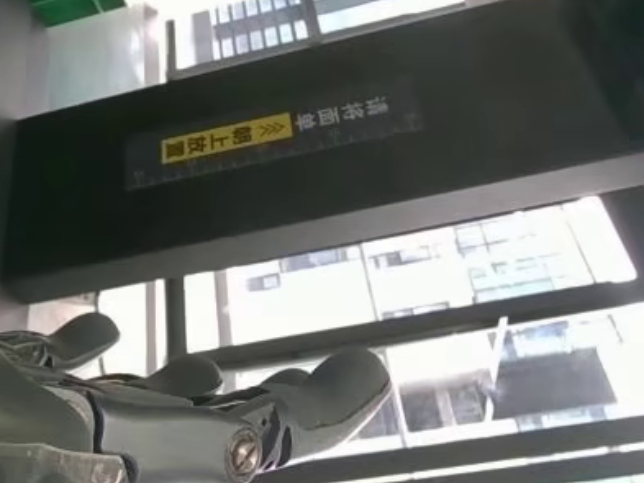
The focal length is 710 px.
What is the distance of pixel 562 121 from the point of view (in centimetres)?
45.4

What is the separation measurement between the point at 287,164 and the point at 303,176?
0.01m

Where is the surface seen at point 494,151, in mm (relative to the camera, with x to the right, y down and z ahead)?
(102, -55, 450)

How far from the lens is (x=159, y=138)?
482 mm

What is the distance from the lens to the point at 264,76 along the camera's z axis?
0.49 meters

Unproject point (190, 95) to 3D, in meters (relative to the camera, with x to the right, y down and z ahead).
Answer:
(-0.094, -0.105, 0.495)

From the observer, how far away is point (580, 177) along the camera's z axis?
1.497ft

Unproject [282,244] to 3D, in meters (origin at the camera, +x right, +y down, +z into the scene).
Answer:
(-0.027, 0.002, 0.460)

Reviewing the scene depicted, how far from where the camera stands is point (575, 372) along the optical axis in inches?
123.44

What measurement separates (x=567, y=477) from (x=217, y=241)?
2835mm

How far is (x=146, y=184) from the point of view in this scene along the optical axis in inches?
18.33

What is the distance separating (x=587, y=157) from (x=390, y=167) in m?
0.11

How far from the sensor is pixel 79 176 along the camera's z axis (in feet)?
1.56

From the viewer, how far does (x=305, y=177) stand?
17.95 inches

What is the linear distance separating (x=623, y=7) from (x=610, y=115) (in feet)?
0.28

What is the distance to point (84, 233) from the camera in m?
0.46
